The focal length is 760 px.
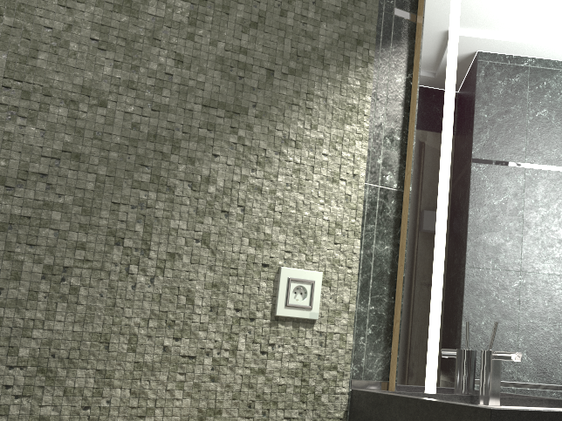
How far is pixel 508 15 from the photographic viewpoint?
8.01 ft

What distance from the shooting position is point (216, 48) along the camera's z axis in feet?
6.79

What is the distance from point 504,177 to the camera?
235 centimetres

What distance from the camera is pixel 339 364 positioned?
209 centimetres

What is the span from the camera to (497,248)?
2.30 m

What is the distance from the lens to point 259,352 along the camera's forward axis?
2008 millimetres

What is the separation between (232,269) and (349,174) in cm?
44

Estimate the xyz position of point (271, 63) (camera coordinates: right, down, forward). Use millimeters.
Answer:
(-22, -405, 2128)

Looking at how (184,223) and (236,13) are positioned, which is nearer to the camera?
(184,223)

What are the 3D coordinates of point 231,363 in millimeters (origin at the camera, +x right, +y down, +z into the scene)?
(-119, 383, 1981)

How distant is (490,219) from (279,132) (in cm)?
72

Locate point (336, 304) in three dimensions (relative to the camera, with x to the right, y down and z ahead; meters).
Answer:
(0.15, 0.26, 2.11)

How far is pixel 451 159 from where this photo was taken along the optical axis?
2273 millimetres

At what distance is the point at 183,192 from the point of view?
78.2 inches

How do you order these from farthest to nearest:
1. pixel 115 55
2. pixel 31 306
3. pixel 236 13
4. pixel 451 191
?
pixel 451 191 → pixel 236 13 → pixel 115 55 → pixel 31 306

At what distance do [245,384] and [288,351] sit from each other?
139 millimetres

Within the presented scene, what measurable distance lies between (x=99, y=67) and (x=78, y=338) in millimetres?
644

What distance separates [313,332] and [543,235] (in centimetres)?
85

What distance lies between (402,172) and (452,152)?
0.17 metres

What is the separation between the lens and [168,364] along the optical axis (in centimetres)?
192

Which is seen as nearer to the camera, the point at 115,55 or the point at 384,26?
the point at 115,55

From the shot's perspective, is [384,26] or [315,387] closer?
[315,387]

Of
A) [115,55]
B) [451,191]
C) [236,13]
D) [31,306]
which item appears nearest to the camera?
[31,306]
